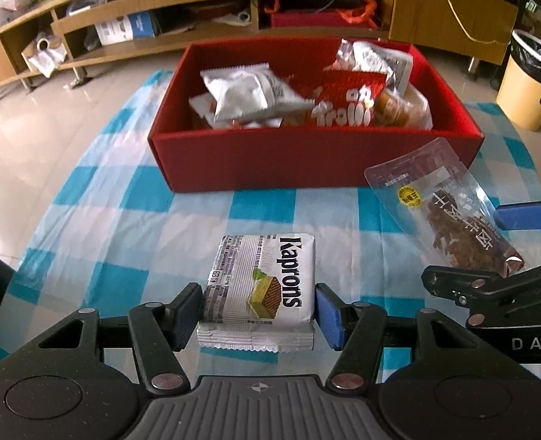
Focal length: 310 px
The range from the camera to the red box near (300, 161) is 24.2 cm.
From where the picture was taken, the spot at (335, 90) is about 22.8 cm away.
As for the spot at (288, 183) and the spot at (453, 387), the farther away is the spot at (288, 183).
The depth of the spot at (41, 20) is 86.0 cm.
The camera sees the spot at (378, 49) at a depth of 26.7 cm.
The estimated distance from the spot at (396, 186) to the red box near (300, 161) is 8.7 cm.
